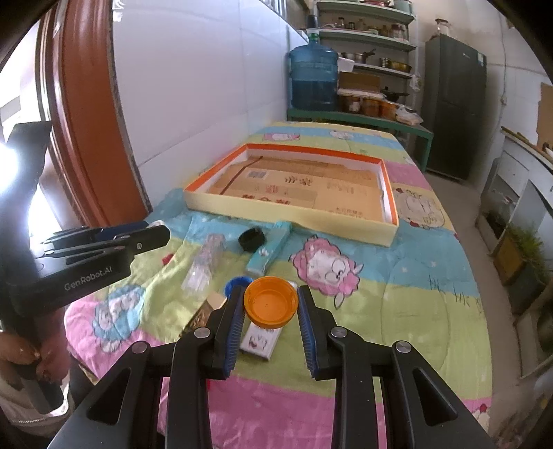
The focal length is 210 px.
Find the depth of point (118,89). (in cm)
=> approx. 19.6 centimetres
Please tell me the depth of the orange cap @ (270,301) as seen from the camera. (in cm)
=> approx. 11.1 centimetres
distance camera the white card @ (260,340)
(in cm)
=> approx. 15.4 centimetres
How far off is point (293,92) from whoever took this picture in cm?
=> approx. 97.2 centimetres
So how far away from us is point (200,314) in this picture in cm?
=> approx. 16.7 centimetres
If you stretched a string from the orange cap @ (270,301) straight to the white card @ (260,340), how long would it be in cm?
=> approx. 6.4 centimetres
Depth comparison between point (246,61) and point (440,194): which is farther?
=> point (440,194)
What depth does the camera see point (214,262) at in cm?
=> approx. 22.0 centimetres
